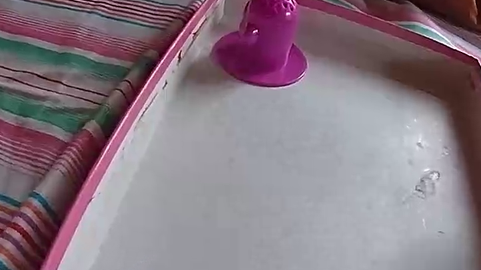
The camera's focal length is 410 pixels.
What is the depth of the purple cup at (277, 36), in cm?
22.7
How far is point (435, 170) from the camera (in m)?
0.218
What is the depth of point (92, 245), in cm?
13.5
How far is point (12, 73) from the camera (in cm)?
19.2
